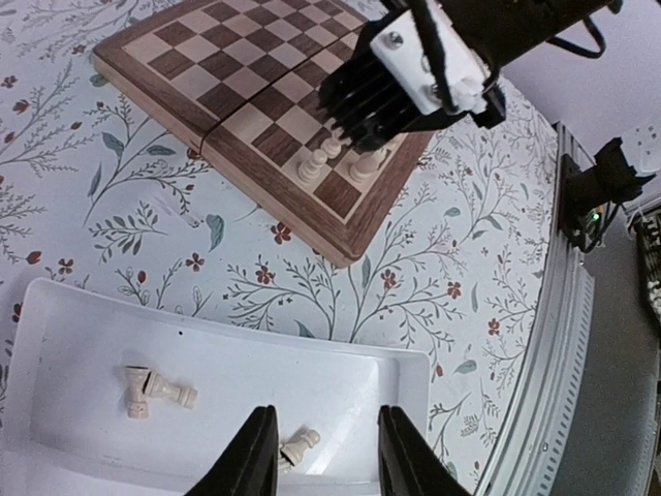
distance from camera to point (526, 145)?
18.9 inches.

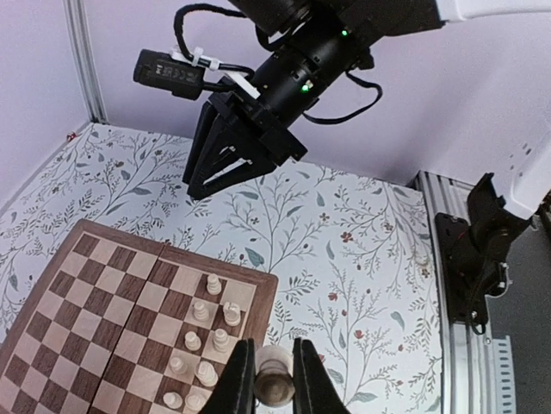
distance from camera to point (362, 194)?
18.6 inches.

